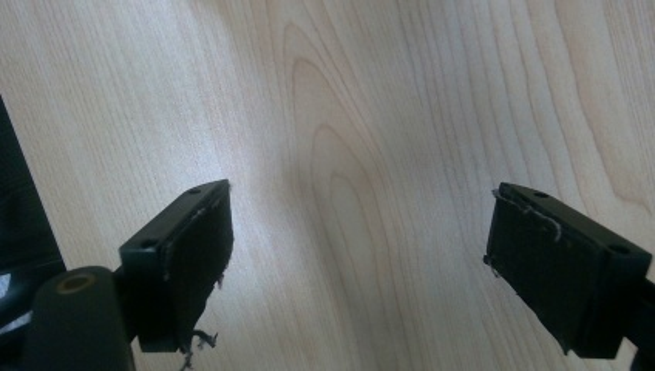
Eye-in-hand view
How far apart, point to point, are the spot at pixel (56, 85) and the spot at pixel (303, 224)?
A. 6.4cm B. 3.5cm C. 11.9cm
C
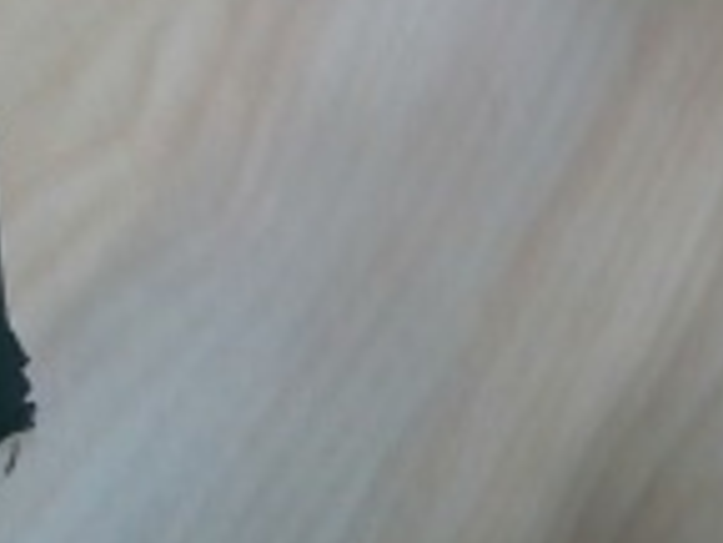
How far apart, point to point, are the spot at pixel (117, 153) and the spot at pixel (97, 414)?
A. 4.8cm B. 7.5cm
A
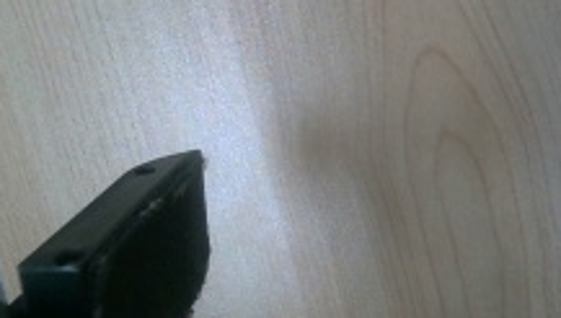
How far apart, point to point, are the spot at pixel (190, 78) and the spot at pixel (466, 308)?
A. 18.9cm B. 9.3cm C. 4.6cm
B
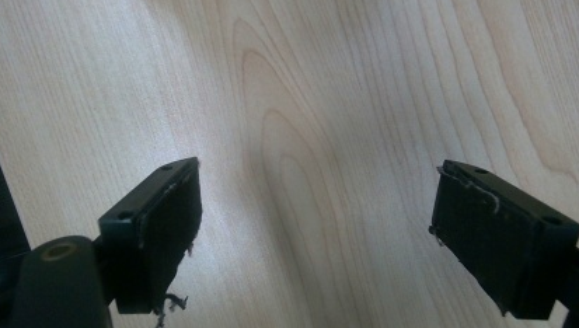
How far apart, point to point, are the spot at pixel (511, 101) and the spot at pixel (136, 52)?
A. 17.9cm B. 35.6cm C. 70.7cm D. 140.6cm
A
